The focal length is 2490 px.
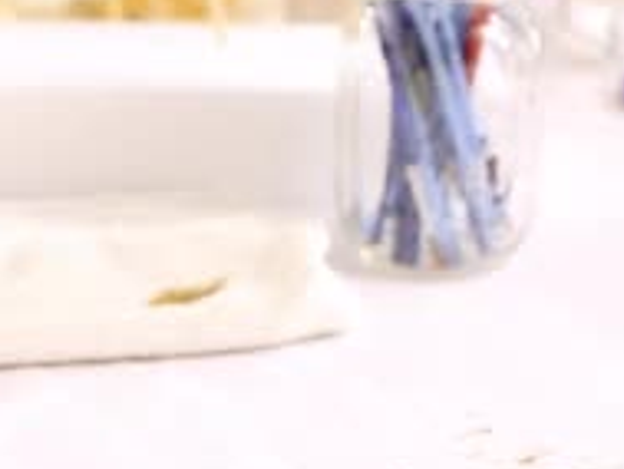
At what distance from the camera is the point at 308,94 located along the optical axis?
41.8 inches

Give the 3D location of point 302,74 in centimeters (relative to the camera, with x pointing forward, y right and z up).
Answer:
(108, 0, 7)

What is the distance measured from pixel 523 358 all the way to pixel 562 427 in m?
0.07

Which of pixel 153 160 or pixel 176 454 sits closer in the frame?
pixel 176 454

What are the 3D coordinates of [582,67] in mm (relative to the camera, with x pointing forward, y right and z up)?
(1302, 140, 86)

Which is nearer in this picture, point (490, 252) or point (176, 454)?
point (176, 454)

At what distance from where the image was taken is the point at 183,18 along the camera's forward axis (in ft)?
4.01

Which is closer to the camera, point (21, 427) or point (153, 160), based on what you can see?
point (21, 427)

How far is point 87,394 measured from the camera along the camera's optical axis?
0.87 meters

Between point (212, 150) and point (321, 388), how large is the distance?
22 cm

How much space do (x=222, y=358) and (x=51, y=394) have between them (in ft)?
0.23

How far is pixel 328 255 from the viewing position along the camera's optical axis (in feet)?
3.29

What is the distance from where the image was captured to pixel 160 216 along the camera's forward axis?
3.39ft

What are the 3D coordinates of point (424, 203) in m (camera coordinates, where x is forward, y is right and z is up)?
(0.98, 0.04, 0.01)

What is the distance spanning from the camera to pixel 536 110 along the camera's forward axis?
3.30ft

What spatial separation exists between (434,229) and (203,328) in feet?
0.40

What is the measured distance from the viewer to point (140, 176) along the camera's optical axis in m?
1.07

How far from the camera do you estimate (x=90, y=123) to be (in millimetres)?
1066

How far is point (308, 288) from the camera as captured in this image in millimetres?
939

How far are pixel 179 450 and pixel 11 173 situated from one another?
28cm

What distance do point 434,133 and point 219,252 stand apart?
0.32ft
